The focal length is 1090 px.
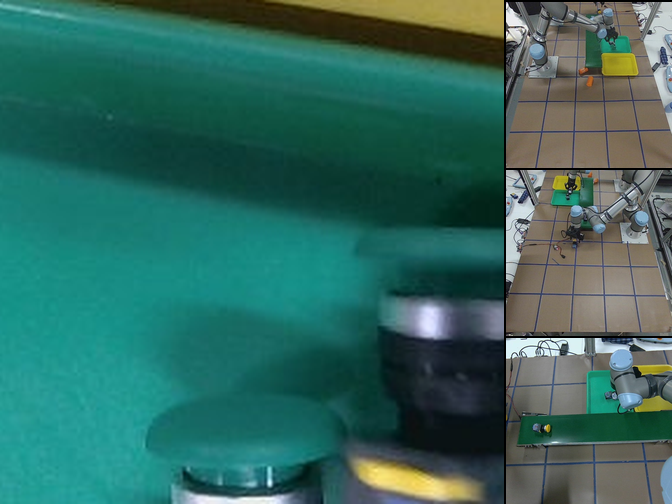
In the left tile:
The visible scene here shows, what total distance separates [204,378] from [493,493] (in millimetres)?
71

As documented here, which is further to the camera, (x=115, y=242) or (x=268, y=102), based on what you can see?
(x=115, y=242)

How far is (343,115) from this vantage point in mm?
206

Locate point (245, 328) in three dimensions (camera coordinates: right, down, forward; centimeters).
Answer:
(-0.1, 1.6, 23.0)

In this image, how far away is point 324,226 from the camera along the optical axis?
0.738ft

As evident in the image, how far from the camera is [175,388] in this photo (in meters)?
0.235

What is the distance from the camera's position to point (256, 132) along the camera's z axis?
22.2cm

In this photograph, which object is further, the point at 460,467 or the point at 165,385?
the point at 165,385

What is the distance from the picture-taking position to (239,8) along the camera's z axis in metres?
0.207

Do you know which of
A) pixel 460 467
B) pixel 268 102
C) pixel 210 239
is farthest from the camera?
pixel 210 239

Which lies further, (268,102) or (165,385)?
(165,385)

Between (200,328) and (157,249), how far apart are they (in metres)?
0.019

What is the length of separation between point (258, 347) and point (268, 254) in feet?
0.065

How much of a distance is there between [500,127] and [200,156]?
67 mm

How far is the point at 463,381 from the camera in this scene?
0.190 metres

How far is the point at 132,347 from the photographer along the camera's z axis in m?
0.237

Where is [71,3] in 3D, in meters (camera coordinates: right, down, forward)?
(-0.035, -0.049, 0.213)

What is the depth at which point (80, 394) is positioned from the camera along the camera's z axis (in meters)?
0.241

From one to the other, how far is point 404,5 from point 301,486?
90mm

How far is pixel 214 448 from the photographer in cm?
19.8

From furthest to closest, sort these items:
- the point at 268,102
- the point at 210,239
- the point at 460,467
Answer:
the point at 210,239, the point at 268,102, the point at 460,467

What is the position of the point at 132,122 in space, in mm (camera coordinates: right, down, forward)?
(-26, -28, 235)

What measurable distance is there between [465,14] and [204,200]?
7.1 centimetres
